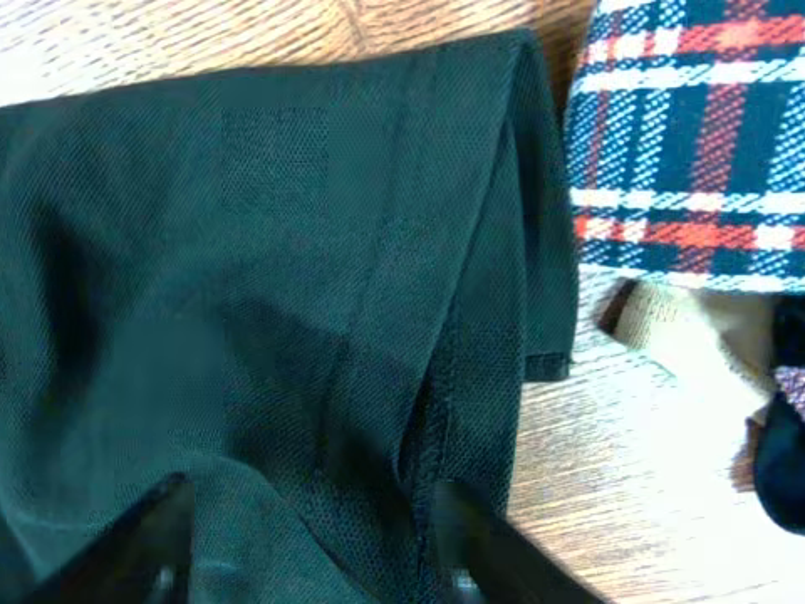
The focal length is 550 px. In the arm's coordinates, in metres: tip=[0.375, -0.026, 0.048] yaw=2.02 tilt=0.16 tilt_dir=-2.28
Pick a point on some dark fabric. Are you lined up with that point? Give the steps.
Dark fabric: at (215, 277)
Spot straight below the gripper: (330, 425)
Error right in the image ≈ -0.029 m
Error up in the image ≈ 0.030 m
Image right, in the arm's axes = (cos(yaw), sin(yaw)) = (cos(2.02), sin(2.02)) = (-0.434, 0.901)
Image up, in the arm's axes = (-sin(yaw), cos(yaw)) = (-0.901, -0.434)
Move = error right × image right + error up × image up = -0.029 × (-0.434, 0.901) + 0.030 × (-0.901, -0.434) = (-0.014, -0.039) m
New position = tip + move = (0.375, -0.026) + (-0.014, -0.039) = (0.361, -0.065) m
Length of the move = √((-0.014)² + (-0.039)²) = 0.041 m
Lined up (within 0.02 m)? 0.041 ≥ 0.02, so no
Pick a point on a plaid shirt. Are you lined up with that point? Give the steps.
Plaid shirt: at (715, 133)
Spot straight below the gripper: (330, 425)
Error right in the image ≈ 0.070 m
Error up in the image ≈ 0.063 m
Image right, in the arm's axes = (cos(yaw), sin(yaw)) = (cos(2.02), sin(2.02)) = (-0.434, 0.901)
Image up, in the arm's axes = (-sin(yaw), cos(yaw)) = (-0.901, -0.434)
Move = error right × image right + error up × image up = 0.070 × (-0.434, 0.901) + 0.063 × (-0.901, -0.434) = (-0.087, 0.036) m
New position = tip + move = (0.375, -0.026) + (-0.087, 0.036) = (0.288, 0.010) m
Length of the move = √((-0.087)² + 0.036²) = 0.094 m
Lined up (within 0.02 m)? 0.094 ≥ 0.02, so no
